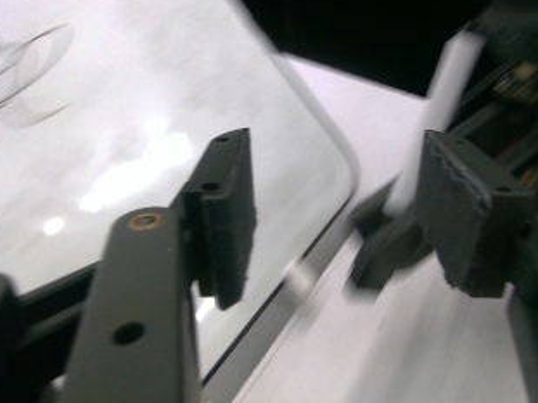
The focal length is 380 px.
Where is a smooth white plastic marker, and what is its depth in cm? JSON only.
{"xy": [462, 51], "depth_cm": 16.8}
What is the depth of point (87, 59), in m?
0.194
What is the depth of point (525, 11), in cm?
14.9
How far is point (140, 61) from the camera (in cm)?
21.2
